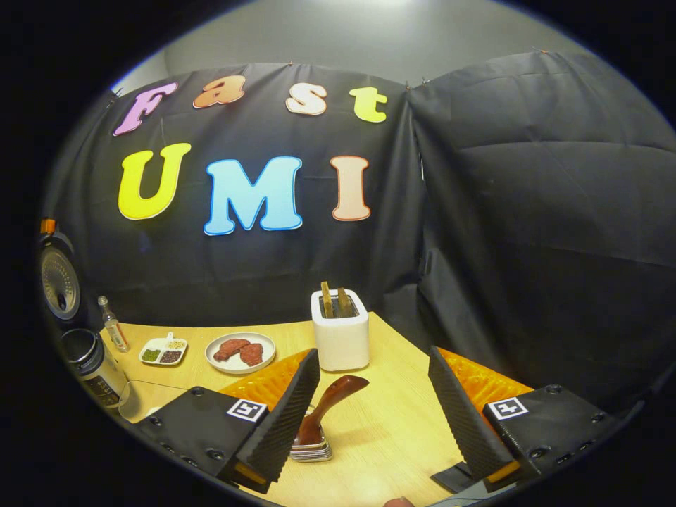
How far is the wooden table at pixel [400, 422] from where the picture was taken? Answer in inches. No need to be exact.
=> 11 inches
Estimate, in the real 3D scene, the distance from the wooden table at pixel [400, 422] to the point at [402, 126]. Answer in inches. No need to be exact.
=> 52 inches
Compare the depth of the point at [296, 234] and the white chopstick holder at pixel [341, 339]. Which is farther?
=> the point at [296, 234]
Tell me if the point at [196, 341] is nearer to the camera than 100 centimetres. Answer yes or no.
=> yes
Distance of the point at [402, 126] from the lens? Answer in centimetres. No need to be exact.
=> 97 centimetres
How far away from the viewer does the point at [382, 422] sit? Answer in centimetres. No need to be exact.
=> 29 centimetres
